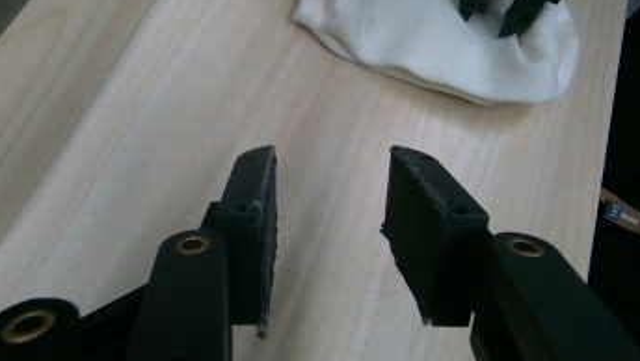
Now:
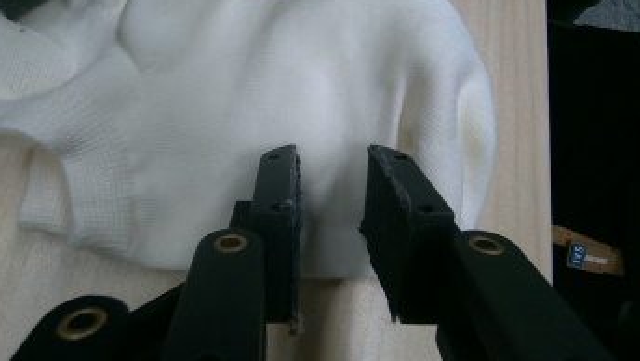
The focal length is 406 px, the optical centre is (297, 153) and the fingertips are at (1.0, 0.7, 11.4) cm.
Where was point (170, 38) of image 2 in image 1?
out of view
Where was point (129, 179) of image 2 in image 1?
[363, 5]
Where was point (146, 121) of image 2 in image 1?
out of view
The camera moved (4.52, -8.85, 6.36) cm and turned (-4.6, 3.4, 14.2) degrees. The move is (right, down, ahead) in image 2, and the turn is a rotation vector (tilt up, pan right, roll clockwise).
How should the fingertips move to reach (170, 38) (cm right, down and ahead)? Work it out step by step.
In image 1: out of view, so can't triangulate
Estimated depth ≈ 11.2 cm
Right of the camera = (x − centre x) × depth / focal length = (170 − 297) × 11.2 / 406 = -3.5 cm
Down from the camera = (y − centre y) × depth / focal length = (38 − 153) × 11.2 / 406 = -3.2 cm
From the fingertips = (right, down, depth) − fingertips = (-3.5, -3.2, 11.2) − (1.0, 0.7, 11.4) = (-4.5, -3.9, -0.2) cm
Between the fingers? no
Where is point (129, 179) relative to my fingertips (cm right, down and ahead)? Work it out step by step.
In image 1: (363, 5)
Lens distortion: small
Without the rotation = (363, 5) rotated by (4.6, -3.4, -14.2) degrees = (297, -41)
Parallax in y = -41 − 179 = -220 px
Pixels from centre = -41 − 153 = -194 px
Depth = (focal length × move down − pixels from centre × move ahead) / parallax = (406 × (-8.85) − (-194) × 6.36) / (-220) = (-3593.1 − (-1233.84)) / (-220) = -2359.26 / (-220) = 10.7 cm
Right of the camera = (x − centre x) × depth / focal length = (129 − 297) × 10.7 / 406 = -4.4 cm
Down from the camera = (y − centre y) × depth / focal length = (179 − 153) × 10.7 / 406 = 0.7 cm
From the fingertips = (right, down, depth) − fingertips = (-4.4, 0.7, 10.7) − (1.0, 0.7, 11.4) = (-5.4, 0.0, -0.7) cm
Between the fingers? no
